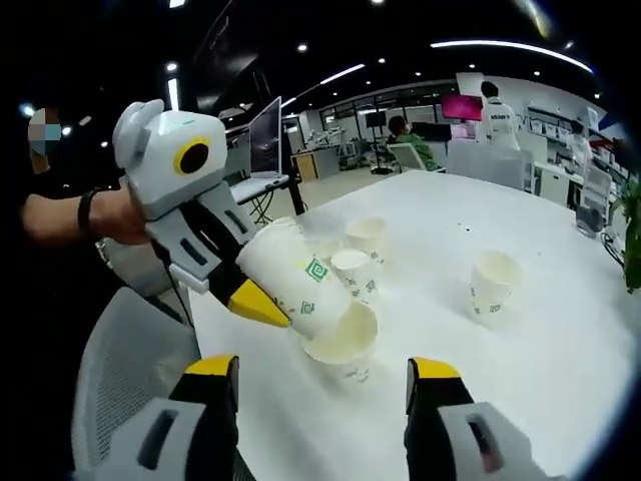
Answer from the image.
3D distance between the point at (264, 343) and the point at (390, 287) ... 0.218 m
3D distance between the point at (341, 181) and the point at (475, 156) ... 3.380 m
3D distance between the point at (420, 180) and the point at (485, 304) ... 0.795 m
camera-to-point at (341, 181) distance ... 3.956 m
